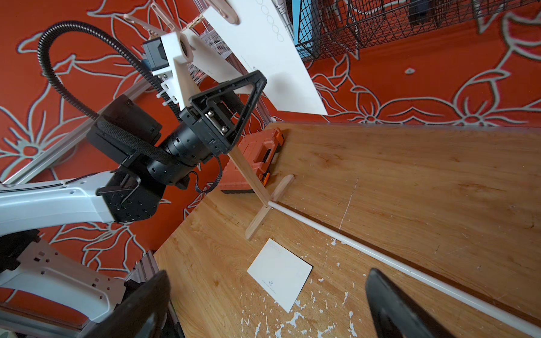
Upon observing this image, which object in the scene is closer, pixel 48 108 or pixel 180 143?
pixel 180 143

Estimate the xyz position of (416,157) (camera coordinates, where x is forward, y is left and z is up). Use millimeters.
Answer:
(482, -345, 25)

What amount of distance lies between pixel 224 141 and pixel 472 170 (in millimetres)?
483

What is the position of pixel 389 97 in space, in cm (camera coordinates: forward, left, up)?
(56.8, -33.3, 18.9)

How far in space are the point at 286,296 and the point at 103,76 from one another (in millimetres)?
770

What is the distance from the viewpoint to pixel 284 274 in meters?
0.455

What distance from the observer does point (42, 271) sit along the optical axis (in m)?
0.349

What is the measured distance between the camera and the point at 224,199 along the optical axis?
0.757m

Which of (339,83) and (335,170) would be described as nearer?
(335,170)

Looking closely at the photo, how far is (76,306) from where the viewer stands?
39.4 centimetres

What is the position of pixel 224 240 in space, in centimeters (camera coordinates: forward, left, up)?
(61.5, 13.8, -19.9)

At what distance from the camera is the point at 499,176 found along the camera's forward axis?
376 millimetres

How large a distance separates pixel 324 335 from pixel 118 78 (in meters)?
0.836

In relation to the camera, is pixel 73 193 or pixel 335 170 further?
pixel 335 170

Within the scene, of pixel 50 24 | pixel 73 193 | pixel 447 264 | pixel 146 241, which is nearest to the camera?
pixel 73 193

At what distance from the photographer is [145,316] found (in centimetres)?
7.8

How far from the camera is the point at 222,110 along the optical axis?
0.838 feet

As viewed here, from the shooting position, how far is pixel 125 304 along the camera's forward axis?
73 millimetres

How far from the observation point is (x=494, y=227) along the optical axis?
1.094 ft

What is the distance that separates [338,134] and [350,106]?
93 mm

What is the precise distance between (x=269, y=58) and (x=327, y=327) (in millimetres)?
403

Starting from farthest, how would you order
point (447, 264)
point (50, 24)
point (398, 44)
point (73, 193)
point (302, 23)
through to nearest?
point (50, 24)
point (398, 44)
point (302, 23)
point (447, 264)
point (73, 193)

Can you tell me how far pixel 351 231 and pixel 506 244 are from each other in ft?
0.741
